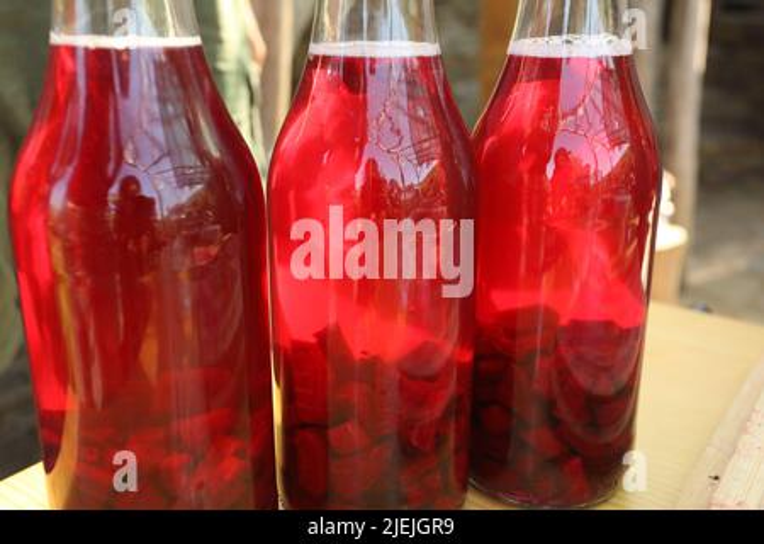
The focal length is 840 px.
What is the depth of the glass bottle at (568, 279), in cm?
42.0
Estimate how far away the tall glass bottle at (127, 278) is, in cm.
34.6
